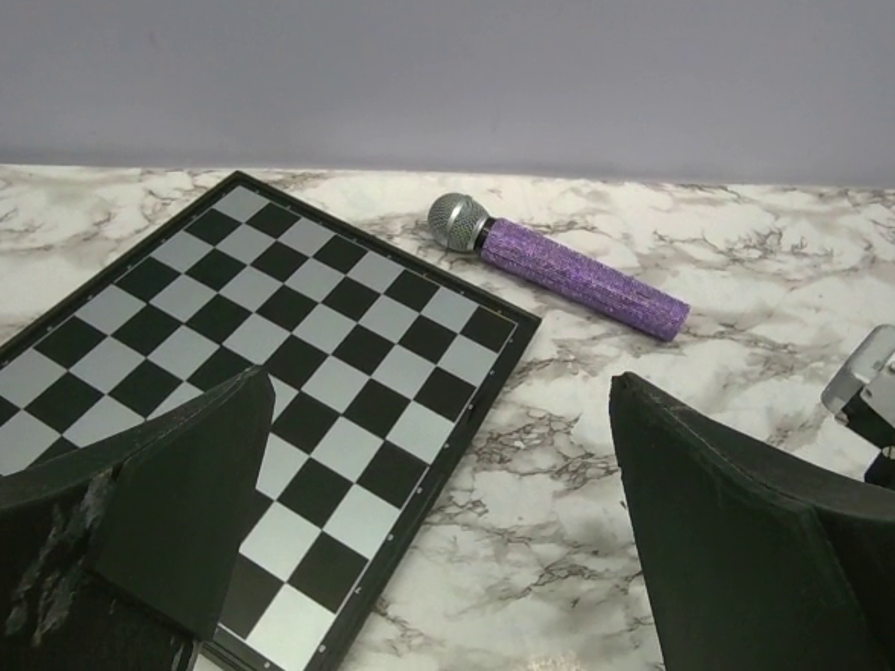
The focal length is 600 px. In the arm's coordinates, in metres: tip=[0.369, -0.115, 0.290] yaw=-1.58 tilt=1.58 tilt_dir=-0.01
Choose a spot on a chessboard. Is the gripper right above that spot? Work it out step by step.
Chessboard: at (390, 358)
Spot straight below the gripper: (389, 638)
Offset right in the image: about -0.015 m
Offset up in the image: about 0.185 m
Image right, in the arm's axes = (cos(yaw), sin(yaw)) = (cos(-1.58), sin(-1.58)) = (-0.009, -1.000)
Image up, in the arm's axes = (-sin(yaw), cos(yaw)) = (1.000, -0.009)
Move = offset right * image right + offset up * image up = -0.015 * (-0.009, -1.000) + 0.185 * (1.000, -0.009) = (0.185, 0.013) m
Target = tip + move = (0.369, -0.115) + (0.185, 0.013) = (0.554, -0.102) m
Length of the move = sqrt(0.185^2 + 0.013^2) = 0.185 m
Lined up (within 0.02 m)? 0.185 >= 0.02, so no
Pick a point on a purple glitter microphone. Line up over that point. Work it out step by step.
Purple glitter microphone: at (461, 225)
Spot straight below the gripper: (389, 638)
Offset right in the image: about 0.036 m
Offset up in the image: about 0.314 m
Image right, in the arm's axes = (cos(yaw), sin(yaw)) = (cos(-1.58), sin(-1.58)) = (-0.009, -1.000)
Image up, in the arm's axes = (-sin(yaw), cos(yaw)) = (1.000, -0.009)
Move = offset right * image right + offset up * image up = 0.036 * (-0.009, -1.000) + 0.314 * (1.000, -0.009) = (0.314, -0.039) m
Target = tip + move = (0.369, -0.115) + (0.314, -0.039) = (0.683, -0.154) m
Length of the move = sqrt(0.314^2 + (-0.039)^2) = 0.316 m
Lined up before moving (within 0.02 m)? 0.316 >= 0.02, so no
